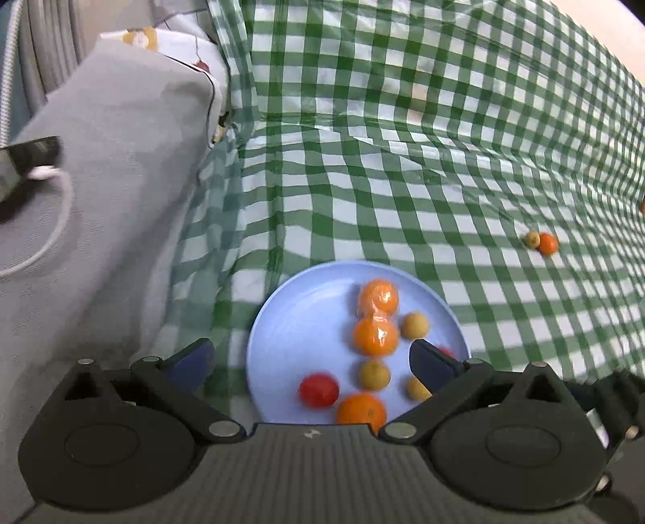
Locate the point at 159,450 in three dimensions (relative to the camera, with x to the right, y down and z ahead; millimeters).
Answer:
(-32, 37, 47)

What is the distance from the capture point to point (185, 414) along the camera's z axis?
0.207 feet

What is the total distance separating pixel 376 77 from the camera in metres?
0.462

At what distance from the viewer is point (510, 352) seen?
10.75 inches

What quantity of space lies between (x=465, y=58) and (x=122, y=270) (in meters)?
0.648

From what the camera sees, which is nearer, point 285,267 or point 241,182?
point 285,267

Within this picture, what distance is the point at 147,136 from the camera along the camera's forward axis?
0.235m

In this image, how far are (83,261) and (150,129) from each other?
0.159 meters

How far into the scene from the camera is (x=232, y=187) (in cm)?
36.5

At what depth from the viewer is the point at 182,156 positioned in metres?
0.303

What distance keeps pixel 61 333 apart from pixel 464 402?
0.199m

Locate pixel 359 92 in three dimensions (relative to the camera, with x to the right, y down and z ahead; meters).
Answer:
(0.083, -0.328, 0.487)

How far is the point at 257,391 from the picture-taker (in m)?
0.208

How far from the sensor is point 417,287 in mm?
288

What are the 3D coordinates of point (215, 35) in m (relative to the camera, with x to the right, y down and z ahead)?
(-0.161, -0.380, 0.358)

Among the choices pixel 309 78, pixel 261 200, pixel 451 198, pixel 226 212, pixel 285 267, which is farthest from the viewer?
pixel 309 78

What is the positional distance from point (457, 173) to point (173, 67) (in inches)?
18.74

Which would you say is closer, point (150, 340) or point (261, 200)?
point (150, 340)

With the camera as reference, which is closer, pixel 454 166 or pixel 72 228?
pixel 72 228

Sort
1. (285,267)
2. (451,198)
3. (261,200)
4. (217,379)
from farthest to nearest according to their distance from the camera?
1. (451,198)
2. (261,200)
3. (285,267)
4. (217,379)

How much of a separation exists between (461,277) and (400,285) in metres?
0.101

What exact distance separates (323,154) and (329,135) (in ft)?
0.183

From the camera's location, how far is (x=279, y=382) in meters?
0.227
